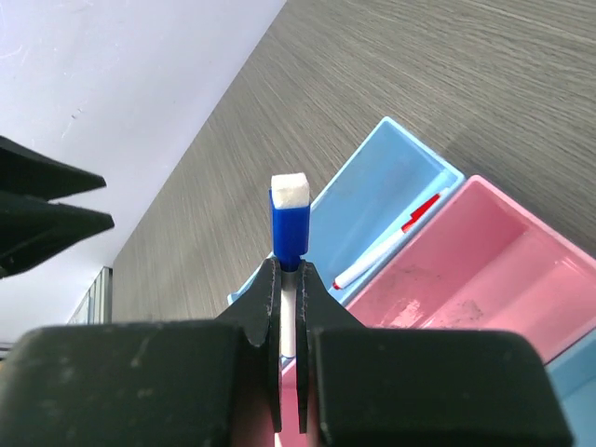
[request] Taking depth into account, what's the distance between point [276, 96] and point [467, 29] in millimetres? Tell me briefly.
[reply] Straight-line distance, point [276, 96] to point [467, 29]: 247mm.
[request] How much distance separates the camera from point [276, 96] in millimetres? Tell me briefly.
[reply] Point [276, 96] is at a depth of 468mm.
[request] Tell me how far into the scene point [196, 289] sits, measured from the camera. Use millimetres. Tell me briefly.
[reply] The photo places point [196, 289] at a depth of 458mm.
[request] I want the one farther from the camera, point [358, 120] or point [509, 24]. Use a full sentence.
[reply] Ranking point [358, 120] and point [509, 24] by depth, the farther comes out as point [358, 120].
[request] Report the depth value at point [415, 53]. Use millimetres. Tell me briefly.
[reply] The estimated depth of point [415, 53] from the camera is 314mm.
